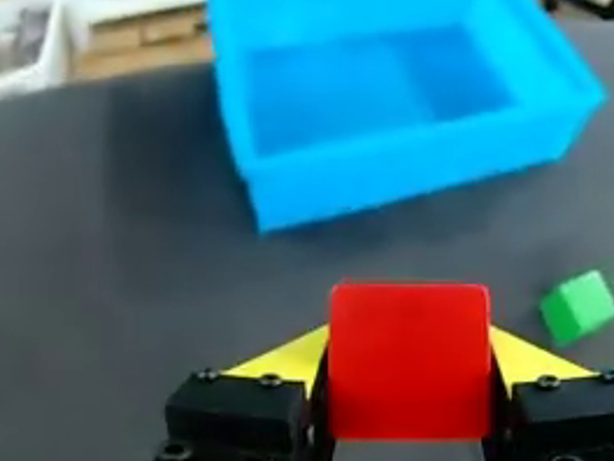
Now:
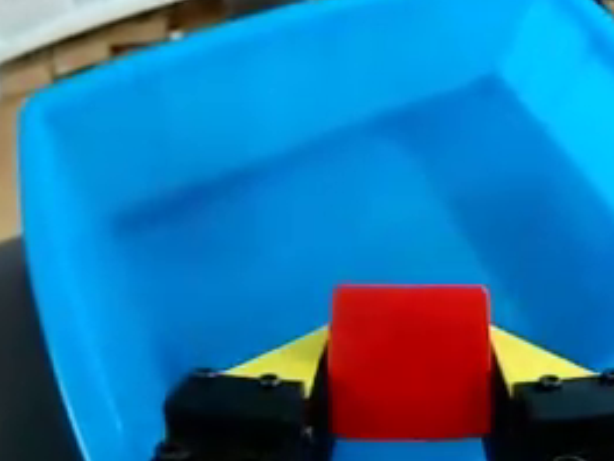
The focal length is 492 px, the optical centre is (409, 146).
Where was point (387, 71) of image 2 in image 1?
[395, 4]
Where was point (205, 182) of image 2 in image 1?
[290, 46]
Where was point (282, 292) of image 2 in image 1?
[320, 96]
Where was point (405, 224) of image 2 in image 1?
[392, 81]
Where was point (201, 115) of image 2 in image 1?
[297, 5]
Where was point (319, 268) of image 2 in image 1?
[342, 90]
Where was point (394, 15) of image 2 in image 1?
out of view
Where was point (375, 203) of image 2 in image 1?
[378, 69]
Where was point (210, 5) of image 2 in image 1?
hidden
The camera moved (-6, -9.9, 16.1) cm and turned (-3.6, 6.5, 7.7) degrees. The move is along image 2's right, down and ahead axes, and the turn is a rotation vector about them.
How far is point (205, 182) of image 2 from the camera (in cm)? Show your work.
Match in image 1: (290, 46)
Lens distortion: too large to triangulate
Depth by eye ~ 18.8 cm
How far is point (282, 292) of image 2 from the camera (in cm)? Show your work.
Match in image 1: (320, 96)
Lens distortion: too large to triangulate
Depth by eye ~ 17.1 cm
